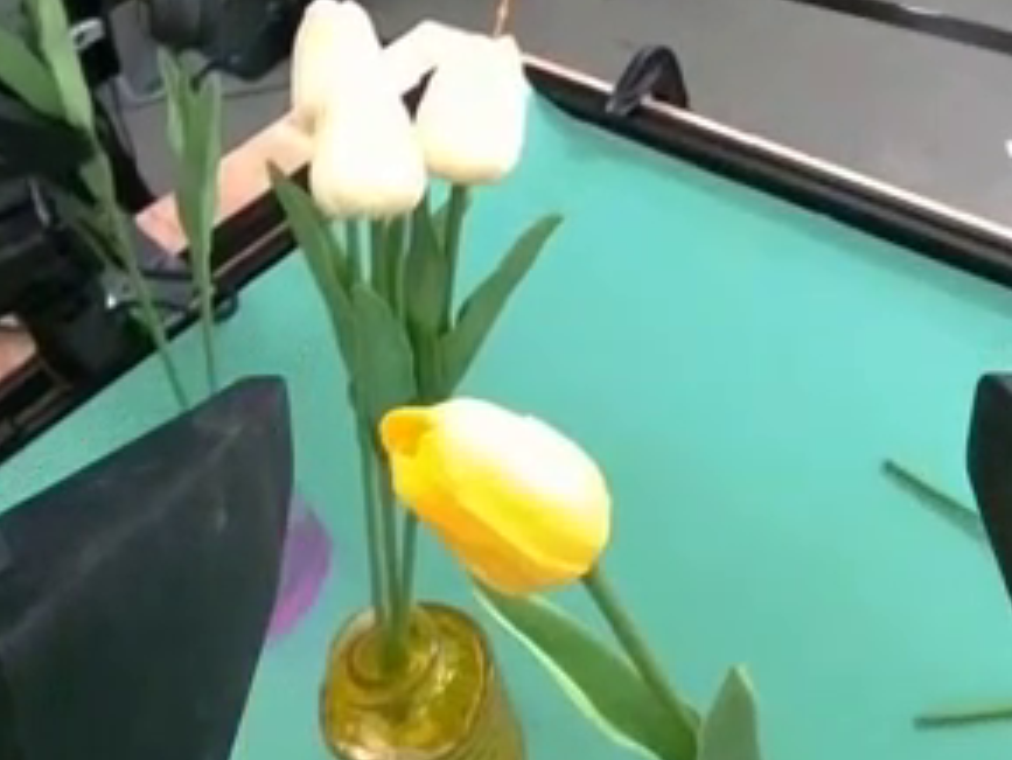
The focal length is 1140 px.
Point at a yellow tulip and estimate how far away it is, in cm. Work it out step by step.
Pixel: (502, 485)
Edge pixels: (420, 406), (583, 569)
Span in the image = sqrt((583 - 420)**2 + (569 - 406)**2) = 231 px
True span ~ 4.4 cm
Distance = focal length * true span / span in the image = 1140 * 4.4 / 231 = 21.7 cm
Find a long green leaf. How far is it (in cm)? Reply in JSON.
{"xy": [604, 684], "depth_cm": 25.0}
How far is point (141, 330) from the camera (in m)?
0.776
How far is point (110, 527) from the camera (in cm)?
7.3
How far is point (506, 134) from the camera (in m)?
0.348
